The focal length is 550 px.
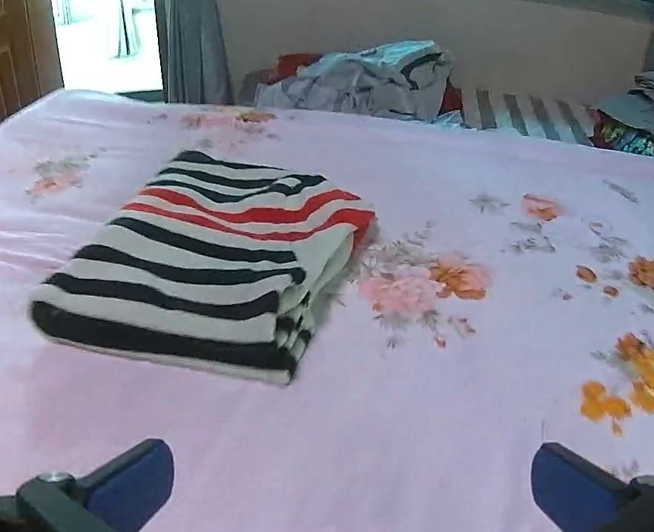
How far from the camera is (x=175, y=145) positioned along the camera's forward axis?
74.8 centimetres

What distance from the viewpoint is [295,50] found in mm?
2091

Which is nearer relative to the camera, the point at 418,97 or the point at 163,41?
the point at 418,97

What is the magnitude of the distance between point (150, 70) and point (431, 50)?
237.4 centimetres

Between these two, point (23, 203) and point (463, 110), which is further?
point (463, 110)

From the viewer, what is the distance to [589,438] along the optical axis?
32.5 centimetres

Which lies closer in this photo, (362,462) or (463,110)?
(362,462)

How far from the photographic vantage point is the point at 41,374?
0.38 metres

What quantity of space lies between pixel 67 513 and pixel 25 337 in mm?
408

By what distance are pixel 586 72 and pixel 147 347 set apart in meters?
2.06

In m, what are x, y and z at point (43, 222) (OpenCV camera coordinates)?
(-0.327, -0.055, 0.574)

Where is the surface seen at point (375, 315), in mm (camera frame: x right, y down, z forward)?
(39, 40, 445)

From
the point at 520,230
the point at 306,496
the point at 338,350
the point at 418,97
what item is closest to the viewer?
the point at 306,496

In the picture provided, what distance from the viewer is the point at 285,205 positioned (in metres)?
0.52

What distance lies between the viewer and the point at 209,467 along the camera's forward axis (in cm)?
32.0

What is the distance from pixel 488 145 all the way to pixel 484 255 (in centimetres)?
28.4

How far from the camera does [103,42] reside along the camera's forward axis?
3.67 meters

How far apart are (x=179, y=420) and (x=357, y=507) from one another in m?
0.13

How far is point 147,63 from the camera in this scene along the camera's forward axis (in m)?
3.54

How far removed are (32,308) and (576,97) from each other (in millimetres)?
2089

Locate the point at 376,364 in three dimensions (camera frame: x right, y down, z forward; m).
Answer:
(0.036, 0.072, 0.396)

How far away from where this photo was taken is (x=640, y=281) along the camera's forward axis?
0.47m

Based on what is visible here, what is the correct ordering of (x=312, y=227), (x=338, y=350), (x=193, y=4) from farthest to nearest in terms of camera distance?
(x=193, y=4), (x=312, y=227), (x=338, y=350)
